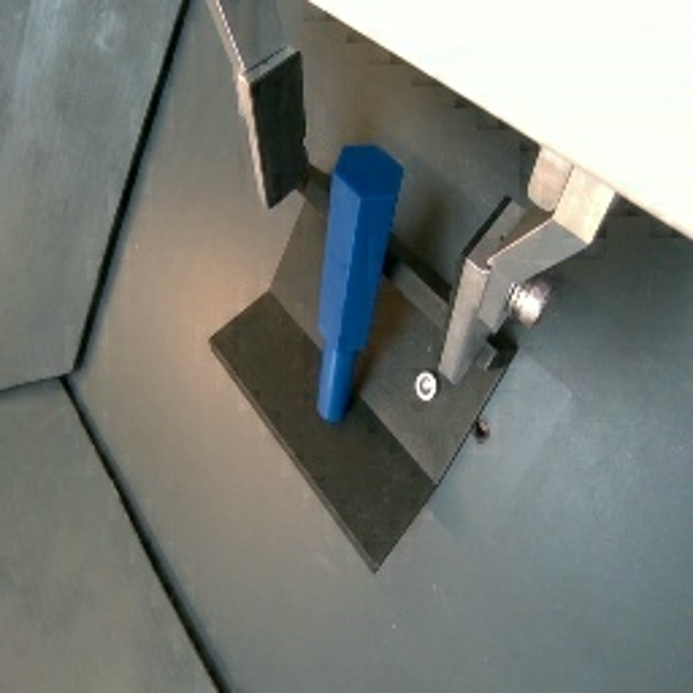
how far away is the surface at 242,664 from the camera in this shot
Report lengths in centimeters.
Roughly 26.0cm from the viewpoint.
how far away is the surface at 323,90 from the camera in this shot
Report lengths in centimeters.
Roughly 22.6cm from the viewpoint.
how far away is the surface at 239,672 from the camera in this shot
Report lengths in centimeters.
Roughly 26.1cm from the viewpoint.
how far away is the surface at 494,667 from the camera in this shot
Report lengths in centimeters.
Roughly 18.3cm from the viewpoint.
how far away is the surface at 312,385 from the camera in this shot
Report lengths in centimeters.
Roughly 20.9cm from the viewpoint.
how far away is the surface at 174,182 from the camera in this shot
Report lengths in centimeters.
Roughly 28.8cm from the viewpoint.
